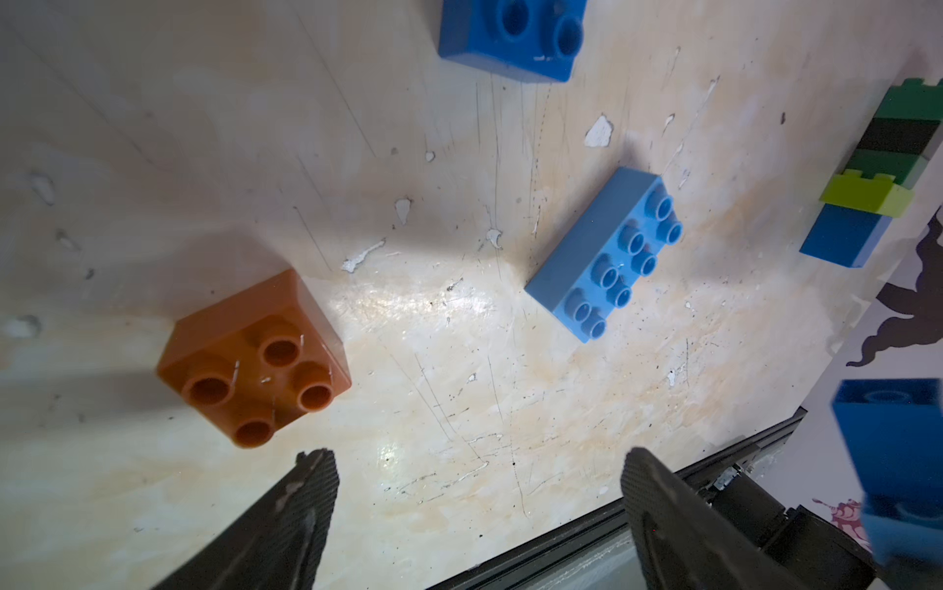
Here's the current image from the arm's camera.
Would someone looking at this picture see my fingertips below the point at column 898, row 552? No.
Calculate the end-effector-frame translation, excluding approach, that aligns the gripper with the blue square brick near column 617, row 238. In the plane perpendicular to the gripper's axis, the tool must move to align with the blue square brick near column 617, row 238 by 2.1 in right and 1.8 in up.
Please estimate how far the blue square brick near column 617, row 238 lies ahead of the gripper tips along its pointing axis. Projected onto the approach axis, the distance from the fingertips to the blue square brick near column 617, row 238 comes to 2.3 in.
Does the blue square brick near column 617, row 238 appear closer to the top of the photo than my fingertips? Yes.
